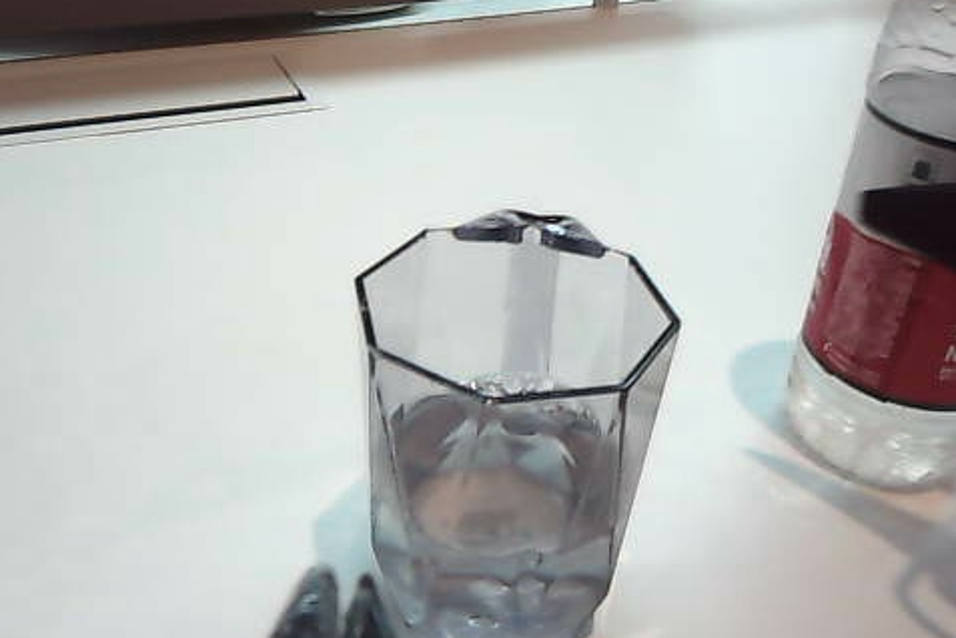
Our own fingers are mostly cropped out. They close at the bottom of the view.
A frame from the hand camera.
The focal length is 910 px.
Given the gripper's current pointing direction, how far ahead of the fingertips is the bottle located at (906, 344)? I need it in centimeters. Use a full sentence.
The gripper's remaining advance to be level with the bottle located at (906, 344) is 17.0 centimeters.
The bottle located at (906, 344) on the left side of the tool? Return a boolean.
false
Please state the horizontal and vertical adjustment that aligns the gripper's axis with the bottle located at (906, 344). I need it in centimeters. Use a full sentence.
In the gripper's frame, pointing the fingers straight at the bottle located at (906, 344) calls for a shift of 15.5 centimeters to the right and 8.5 centimeters down.
